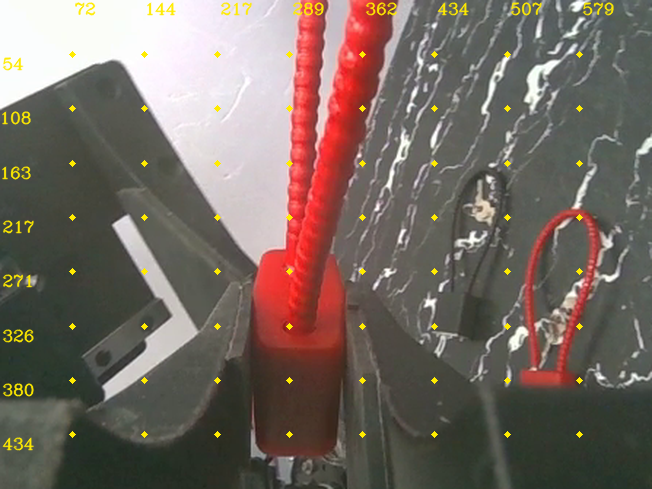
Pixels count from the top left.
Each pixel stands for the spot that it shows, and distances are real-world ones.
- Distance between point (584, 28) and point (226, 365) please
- ~44.0 centimeters
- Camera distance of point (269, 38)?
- The depth is 71.4 centimeters.
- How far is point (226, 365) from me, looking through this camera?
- Its depth is about 9.6 centimeters.
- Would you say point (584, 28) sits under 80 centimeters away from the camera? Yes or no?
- Yes
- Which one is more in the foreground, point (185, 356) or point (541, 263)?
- Point (185, 356) sits closer.
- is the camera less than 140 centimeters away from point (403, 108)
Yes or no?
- Yes
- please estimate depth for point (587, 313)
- 39.8 centimeters from the camera.
